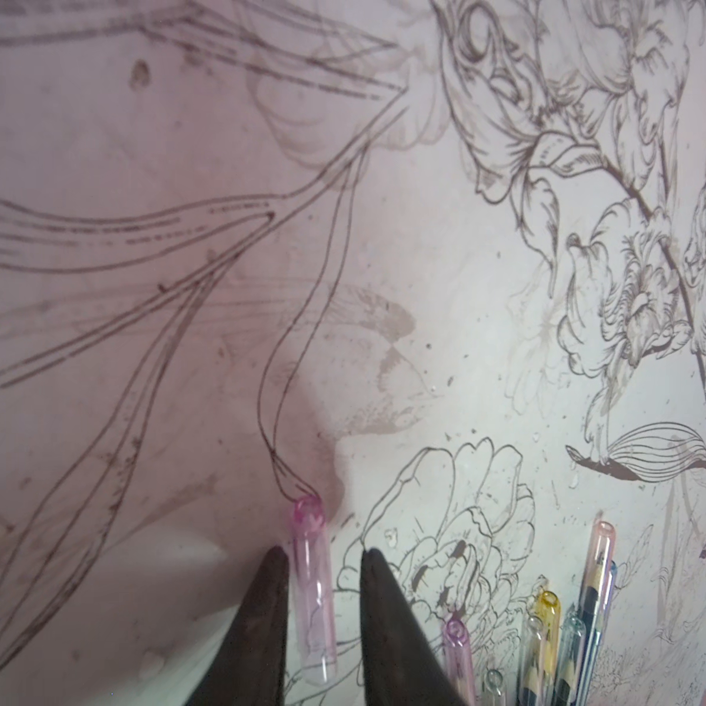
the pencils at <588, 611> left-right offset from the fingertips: Right 13.7 cm.
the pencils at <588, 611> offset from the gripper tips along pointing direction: 6.3 cm.
